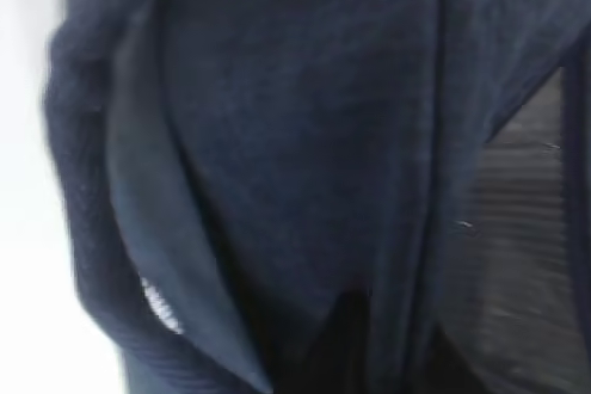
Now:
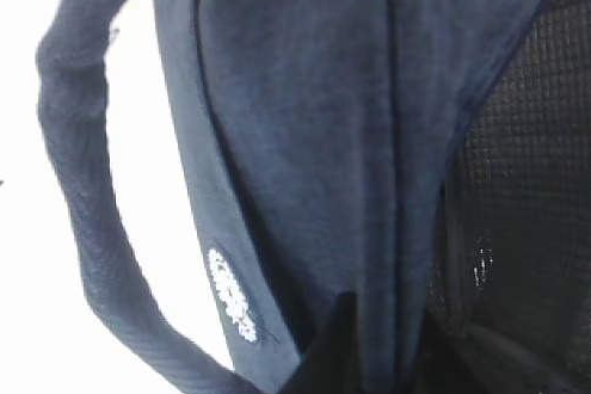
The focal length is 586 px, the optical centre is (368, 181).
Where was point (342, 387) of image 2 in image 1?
on the gripper
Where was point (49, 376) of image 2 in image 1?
[54, 379]
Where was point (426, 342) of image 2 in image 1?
on the gripper
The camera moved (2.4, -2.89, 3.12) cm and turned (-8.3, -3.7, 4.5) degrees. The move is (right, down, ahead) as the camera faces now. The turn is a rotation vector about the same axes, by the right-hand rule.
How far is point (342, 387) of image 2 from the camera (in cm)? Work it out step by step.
Match in image 1: it moves with the camera, so can't triangulate
Depth by eye ≈ 8.2 cm
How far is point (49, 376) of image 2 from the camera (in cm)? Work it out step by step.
Match in image 1: (54, 379)
Lens distortion: small
With the camera's turn undone = (54, 379) rotated by (8.3, 3.7, -4.5) degrees = (124, 304)
Parallax in x = 124 - 49 = 75 px
Pixels from centre = 124 - 368 = -244 px
Depth = (focal length · move right - pixels from centre · move ahead) / parallax = (586 · 2.4 - (-244) · 3.12) / 75 = (1406.4 - (-761.28)) / 75 = 2167.68 / 75 = 28.9 cm
